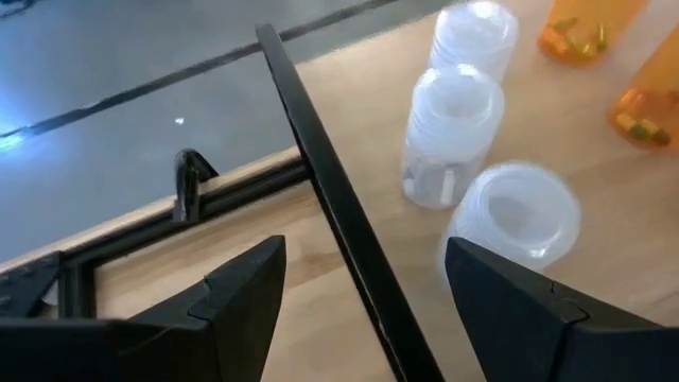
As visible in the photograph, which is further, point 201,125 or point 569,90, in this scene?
point 201,125

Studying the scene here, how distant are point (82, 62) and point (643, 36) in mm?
2306

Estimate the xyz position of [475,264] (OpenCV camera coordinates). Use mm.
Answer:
(34, 18, 88)

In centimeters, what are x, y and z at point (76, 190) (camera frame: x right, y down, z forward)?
(-111.8, -1.6, 143.5)

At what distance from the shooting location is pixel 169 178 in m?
1.403

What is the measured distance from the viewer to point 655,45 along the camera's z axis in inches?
7.91

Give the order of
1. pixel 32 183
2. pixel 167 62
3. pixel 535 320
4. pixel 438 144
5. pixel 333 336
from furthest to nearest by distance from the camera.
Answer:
pixel 167 62
pixel 32 183
pixel 333 336
pixel 438 144
pixel 535 320

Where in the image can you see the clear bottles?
(454, 138)

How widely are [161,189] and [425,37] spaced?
4.619 feet

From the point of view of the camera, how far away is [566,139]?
17.6 cm

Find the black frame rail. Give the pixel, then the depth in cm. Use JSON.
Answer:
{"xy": [338, 212], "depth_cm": 13.4}

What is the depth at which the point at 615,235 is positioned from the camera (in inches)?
5.97

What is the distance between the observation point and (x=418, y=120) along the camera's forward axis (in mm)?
124

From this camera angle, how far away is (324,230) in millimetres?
333

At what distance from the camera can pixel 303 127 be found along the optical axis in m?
0.155

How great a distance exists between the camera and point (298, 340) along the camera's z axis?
0.295 m

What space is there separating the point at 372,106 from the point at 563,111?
103mm

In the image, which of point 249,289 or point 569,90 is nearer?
point 249,289
